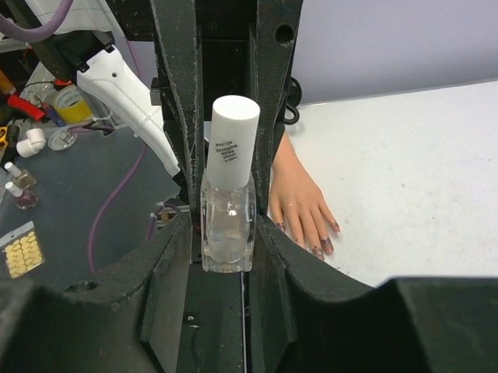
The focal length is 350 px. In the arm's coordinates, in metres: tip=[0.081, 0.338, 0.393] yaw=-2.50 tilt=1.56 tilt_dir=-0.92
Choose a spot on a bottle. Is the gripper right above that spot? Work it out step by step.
Bottle: pixel (229, 197)
Where the gripper would land: (220, 221)
Gap right in the picture ~ 0.009 m
Gap up in the picture ~ -0.005 m, ignoring height (the point only appears above the landing spot because of the viewpoint)
Picture right, in the arm's axes = (cos(yaw), sin(yaw)) = (cos(-2.50), sin(-2.50)) = (-0.801, -0.598)
Picture up, in the arm's axes = (-sin(yaw), cos(yaw)) = (0.598, -0.801)
Move = gap right * picture right + gap up * picture up = 0.009 * (-0.801, -0.598) + (-0.005) * (0.598, -0.801) = (-0.010, -0.001) m
Goal = tip + move = (0.081, 0.338) + (-0.010, -0.001) = (0.071, 0.337) m
Distance to move = sqrt((-0.010)**2 + (-0.001)**2) = 0.010 m
Lined up (within 0.02 m)? 0.010 < 0.02, so yes
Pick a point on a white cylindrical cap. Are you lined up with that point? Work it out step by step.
White cylindrical cap: pixel (236, 108)
Where the gripper would land: (220, 221)
Gap right in the picture ~ 0.016 m
Gap up in the picture ~ 0.006 m
Picture right, in the arm's axes = (cos(yaw), sin(yaw)) = (cos(-2.50), sin(-2.50)) = (-0.801, -0.598)
Picture up, in the arm's axes = (-sin(yaw), cos(yaw)) = (0.598, -0.801)
Move = gap right * picture right + gap up * picture up = 0.016 * (-0.801, -0.598) + 0.006 * (0.598, -0.801) = (-0.009, -0.014) m
Goal = tip + move = (0.081, 0.338) + (-0.009, -0.014) = (0.072, 0.324) m
Distance to move = sqrt((-0.009)**2 + (-0.014)**2) = 0.017 m
Lined up (within 0.02 m)? 0.017 < 0.02, so yes
